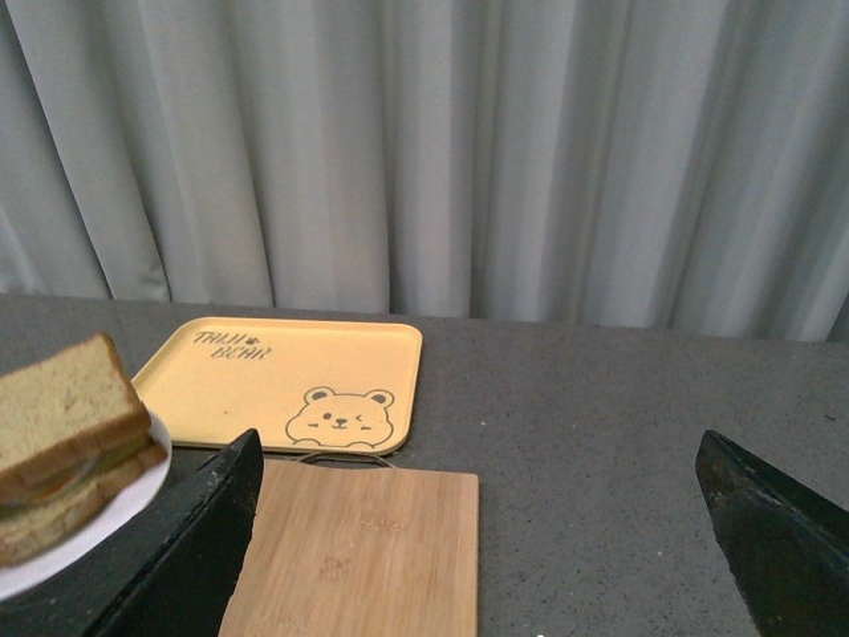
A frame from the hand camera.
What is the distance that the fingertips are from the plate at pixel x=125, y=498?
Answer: 35.8 cm
